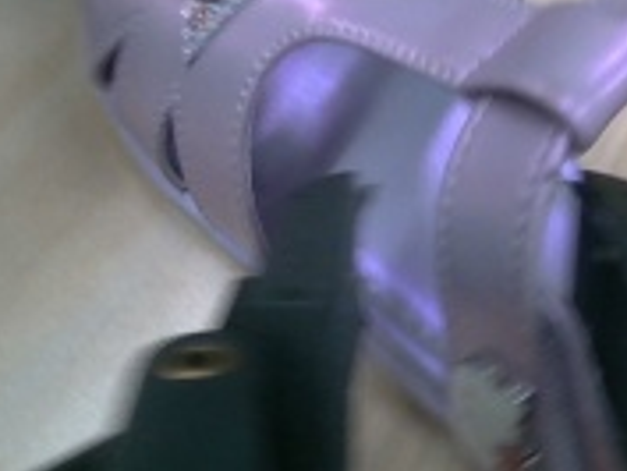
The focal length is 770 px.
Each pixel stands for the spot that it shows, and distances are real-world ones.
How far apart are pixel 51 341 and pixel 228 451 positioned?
0.09m

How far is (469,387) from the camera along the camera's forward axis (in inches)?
3.72

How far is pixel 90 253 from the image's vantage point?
0.15 m

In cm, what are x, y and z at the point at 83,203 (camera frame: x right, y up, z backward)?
(-4.4, 0.6, -15.5)

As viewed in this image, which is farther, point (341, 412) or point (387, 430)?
point (387, 430)

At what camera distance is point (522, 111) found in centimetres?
7.8

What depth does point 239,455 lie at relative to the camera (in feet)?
0.20

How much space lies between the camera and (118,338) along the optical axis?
0.15 metres

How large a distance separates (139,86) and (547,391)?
0.287 ft

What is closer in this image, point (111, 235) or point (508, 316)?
point (508, 316)

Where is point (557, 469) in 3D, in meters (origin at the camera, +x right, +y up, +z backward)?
(0.028, -0.027, -0.088)

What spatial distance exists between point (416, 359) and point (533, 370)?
0.04m

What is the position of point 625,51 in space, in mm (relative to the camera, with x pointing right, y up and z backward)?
(33, 19, -76)

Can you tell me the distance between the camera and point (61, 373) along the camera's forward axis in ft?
0.47

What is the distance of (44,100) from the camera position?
0.531 feet

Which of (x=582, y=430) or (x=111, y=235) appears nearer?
(x=582, y=430)

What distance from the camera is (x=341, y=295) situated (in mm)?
80

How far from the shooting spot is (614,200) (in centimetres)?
9.0

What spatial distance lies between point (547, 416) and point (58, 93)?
0.396 feet

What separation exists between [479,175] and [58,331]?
95 millimetres

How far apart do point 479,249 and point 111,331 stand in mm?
85
